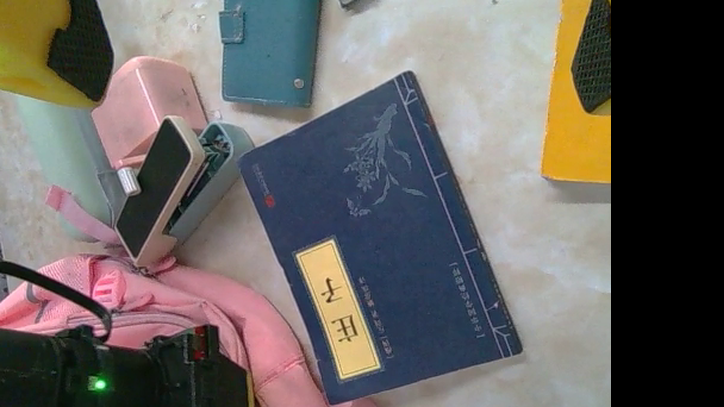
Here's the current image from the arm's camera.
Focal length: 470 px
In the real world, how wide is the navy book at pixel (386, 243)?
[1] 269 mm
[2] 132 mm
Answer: 2
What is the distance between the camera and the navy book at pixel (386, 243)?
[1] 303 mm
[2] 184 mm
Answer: 1
